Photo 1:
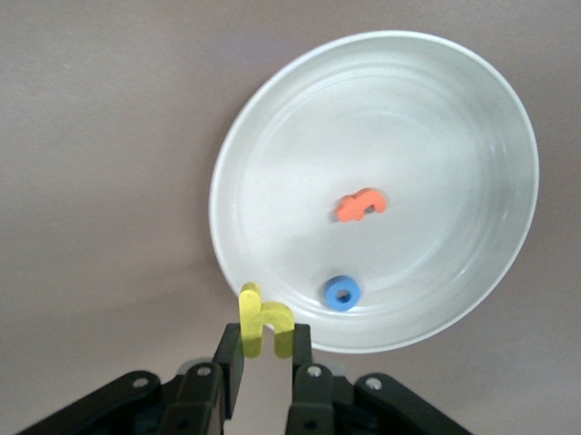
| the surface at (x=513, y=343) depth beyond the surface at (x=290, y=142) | 7.7 centimetres. |
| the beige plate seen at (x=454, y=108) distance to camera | 20.7 centimetres. |
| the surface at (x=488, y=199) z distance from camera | 22.8 centimetres. |
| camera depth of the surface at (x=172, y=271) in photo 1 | 23.3 centimetres. |
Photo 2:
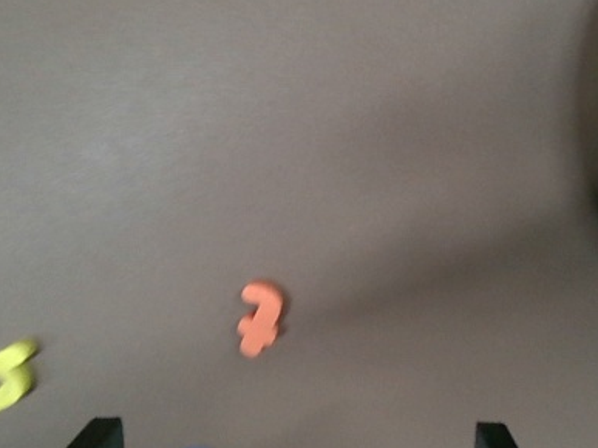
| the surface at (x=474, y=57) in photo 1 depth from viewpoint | 18.0 centimetres. |
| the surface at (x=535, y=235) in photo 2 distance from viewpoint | 24.0 centimetres. |
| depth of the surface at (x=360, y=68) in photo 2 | 23.6 centimetres. |
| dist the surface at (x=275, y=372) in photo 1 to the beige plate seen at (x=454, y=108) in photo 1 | 22.3 centimetres. |
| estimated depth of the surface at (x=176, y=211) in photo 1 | 22.0 centimetres. |
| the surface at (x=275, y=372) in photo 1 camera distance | 26.9 centimetres. |
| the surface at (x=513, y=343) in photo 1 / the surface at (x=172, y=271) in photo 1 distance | 27.4 centimetres. |
